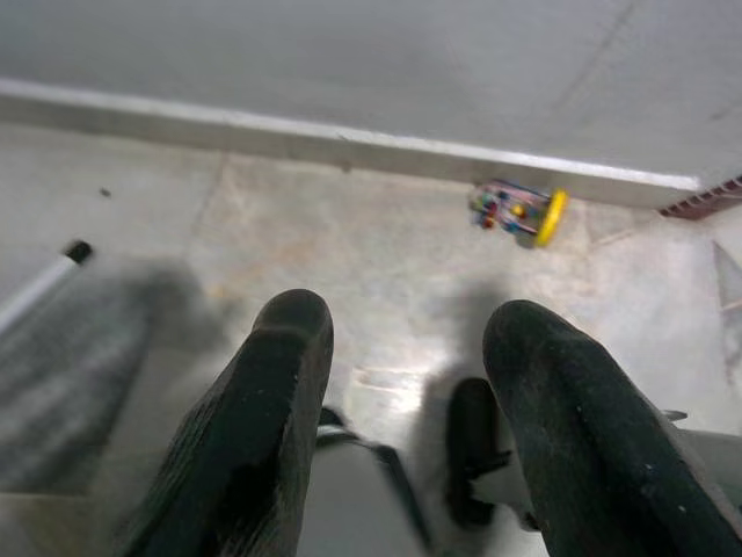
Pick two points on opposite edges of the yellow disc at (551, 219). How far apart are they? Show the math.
Actual size ≈ 8.0 cm
Edges: (541, 246), (563, 190)
Apparent size = √((563 − 541)² + (246 − 190)²) = 60 px
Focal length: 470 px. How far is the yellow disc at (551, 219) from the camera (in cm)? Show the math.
Depth = focal length × actual size / apparent size = 470 × 8.0 / 60 = 62.7 cm
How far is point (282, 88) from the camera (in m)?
0.537
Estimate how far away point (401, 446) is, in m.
0.644
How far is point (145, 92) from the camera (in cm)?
57.6
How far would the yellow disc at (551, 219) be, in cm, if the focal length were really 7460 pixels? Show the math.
Depth = focal length × actual size / apparent size = 7460 × 8.0 / 60 = 994.7 cm
